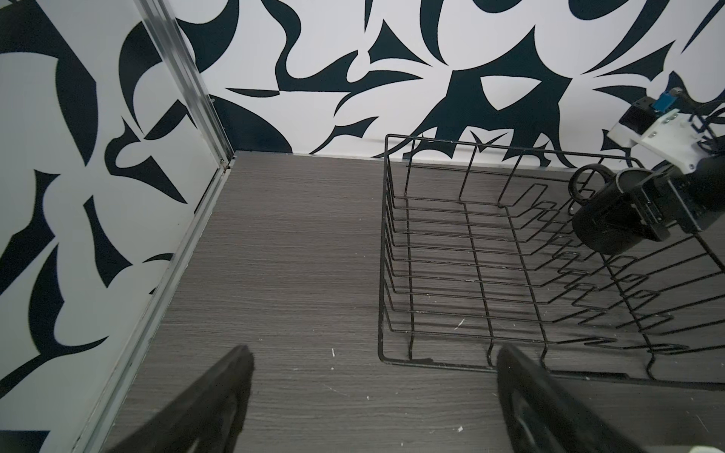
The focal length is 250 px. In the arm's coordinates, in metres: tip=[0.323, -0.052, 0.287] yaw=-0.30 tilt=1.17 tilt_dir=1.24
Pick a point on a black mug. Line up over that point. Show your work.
Black mug: pixel (608, 221)
Going straight down, the gripper lands at: (356, 418)
Offset right in the picture ≈ 0.305 m
Offset up in the picture ≈ 0.175 m
Picture right, in the arm's axes = (cos(yaw), sin(yaw)) = (cos(-0.30), sin(-0.30)) = (0.955, -0.296)
Picture up, in the arm's axes = (-sin(yaw), cos(yaw)) = (0.296, 0.955)
Move = offset right * picture right + offset up * picture up = 0.305 * (0.955, -0.296) + 0.175 * (0.296, 0.955) = (0.343, 0.077) m
New position = tip + move = (0.323, -0.052) + (0.343, 0.077) = (0.666, 0.025) m
Distance to move = sqrt(0.343^2 + 0.077^2) = 0.352 m
Already lined up (within 0.02 m)? 0.352 >= 0.02, so no
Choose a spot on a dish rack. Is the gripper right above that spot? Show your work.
Dish rack: pixel (492, 277)
Going straight down, the gripper lands at: (356, 418)
Offset right in the picture ≈ 0.218 m
Offset up in the picture ≈ 0.175 m
Picture right, in the arm's axes = (cos(yaw), sin(yaw)) = (cos(-0.30), sin(-0.30)) = (0.955, -0.296)
Picture up, in the arm's axes = (-sin(yaw), cos(yaw)) = (0.296, 0.955)
Move = offset right * picture right + offset up * picture up = 0.218 * (0.955, -0.296) + 0.175 * (0.296, 0.955) = (0.260, 0.103) m
New position = tip + move = (0.323, -0.052) + (0.260, 0.103) = (0.583, 0.051) m
Distance to move = sqrt(0.260^2 + 0.103^2) = 0.280 m
Lined up (within 0.02 m)? 0.280 >= 0.02, so no
